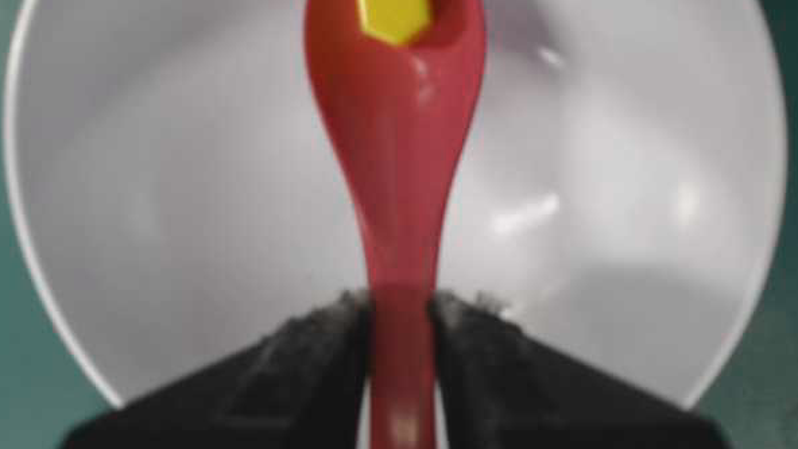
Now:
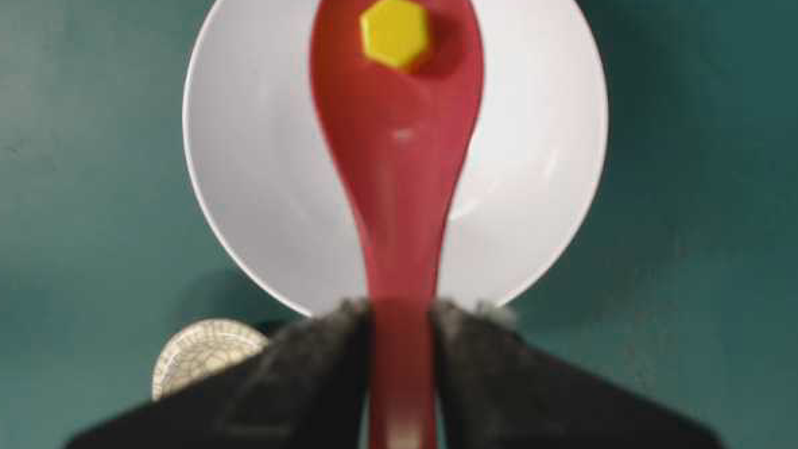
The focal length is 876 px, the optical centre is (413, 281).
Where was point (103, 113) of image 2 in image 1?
out of view
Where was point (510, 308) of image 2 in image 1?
out of view
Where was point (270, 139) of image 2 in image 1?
[187, 223]
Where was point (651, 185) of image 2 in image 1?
out of view
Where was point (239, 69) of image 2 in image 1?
[112, 126]
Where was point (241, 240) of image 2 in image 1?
hidden
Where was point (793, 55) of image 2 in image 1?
out of view
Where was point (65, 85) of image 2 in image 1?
out of view
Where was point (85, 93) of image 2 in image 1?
out of view
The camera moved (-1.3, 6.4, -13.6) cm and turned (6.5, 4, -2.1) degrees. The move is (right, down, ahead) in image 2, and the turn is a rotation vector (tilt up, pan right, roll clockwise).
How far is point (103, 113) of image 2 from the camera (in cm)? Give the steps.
Match in image 1: out of view, so can't triangulate
Estimated depth ≈ 37.7 cm
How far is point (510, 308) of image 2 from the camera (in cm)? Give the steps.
Match in image 1: out of view, so can't triangulate
Estimated depth ≈ 37.1 cm
